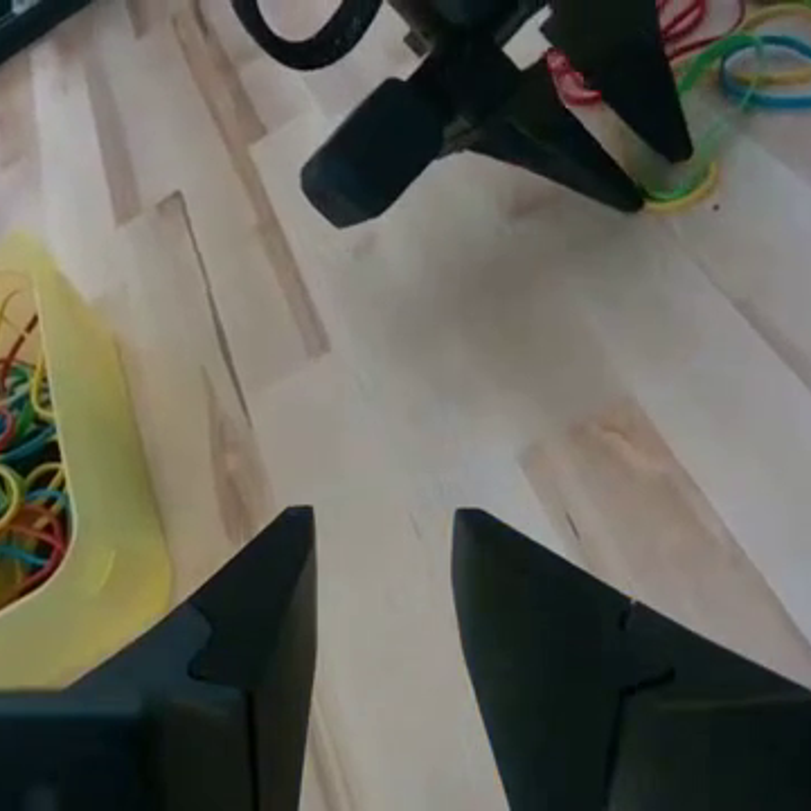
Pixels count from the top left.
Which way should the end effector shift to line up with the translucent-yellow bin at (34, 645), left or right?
left
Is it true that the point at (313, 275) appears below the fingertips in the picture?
no
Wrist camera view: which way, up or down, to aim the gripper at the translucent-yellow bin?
down
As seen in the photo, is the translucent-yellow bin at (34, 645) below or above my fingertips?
below
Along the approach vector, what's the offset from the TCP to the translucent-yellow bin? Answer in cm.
around 10.0 cm
